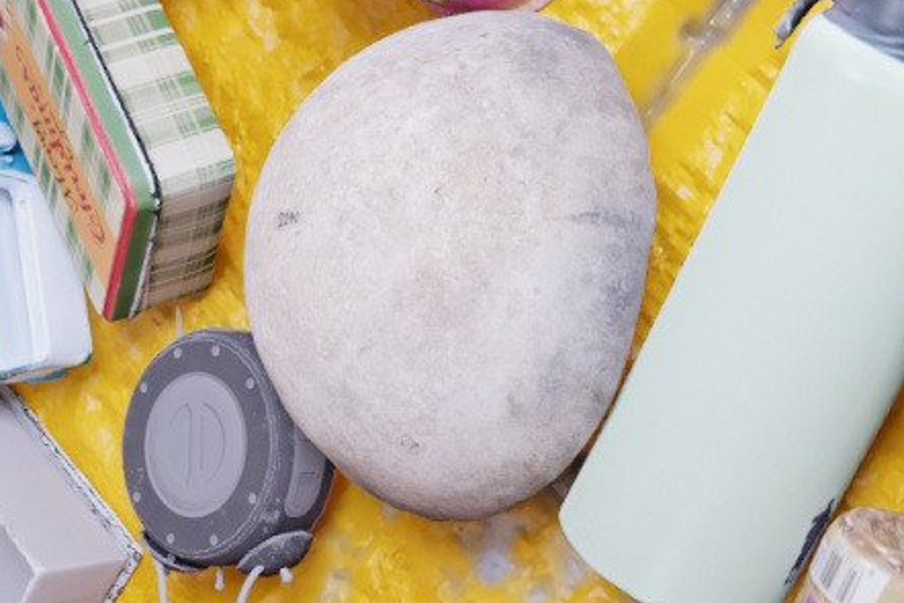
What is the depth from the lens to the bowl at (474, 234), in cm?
62.6
